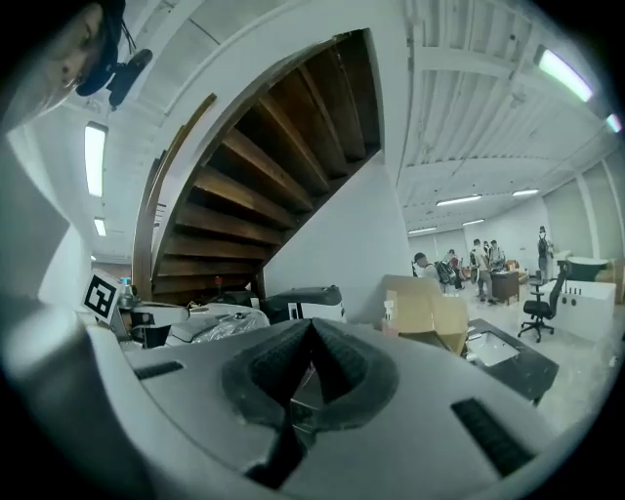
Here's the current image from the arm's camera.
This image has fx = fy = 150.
Given 200 cm, is the staircase at pixel x=263, y=186 nearer the camera than that? True or false?
=> True
Give the depth of point x=395, y=293 relative to the camera.
=> 84.2 cm
closer to camera: point x=317, y=118 or point x=322, y=181?
=> Point x=317, y=118
